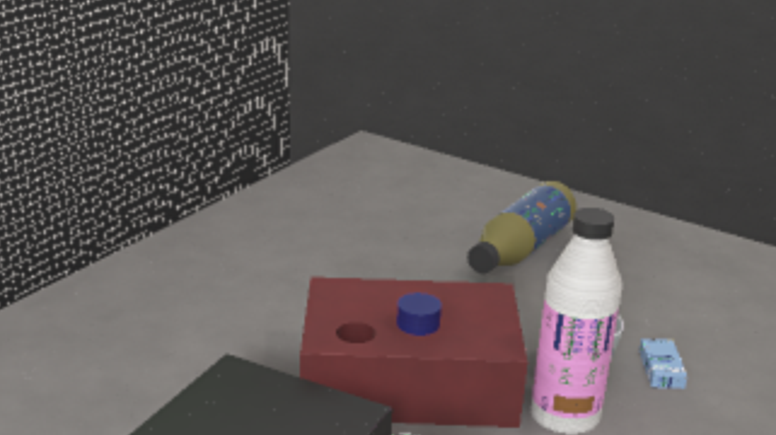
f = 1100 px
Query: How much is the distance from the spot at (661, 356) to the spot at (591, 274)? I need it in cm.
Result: 18 centimeters
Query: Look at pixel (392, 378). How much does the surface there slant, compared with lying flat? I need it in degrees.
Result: 90 degrees
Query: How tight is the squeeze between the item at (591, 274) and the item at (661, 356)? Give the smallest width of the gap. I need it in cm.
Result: 6 centimeters
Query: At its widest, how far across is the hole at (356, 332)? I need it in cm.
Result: 3 centimeters
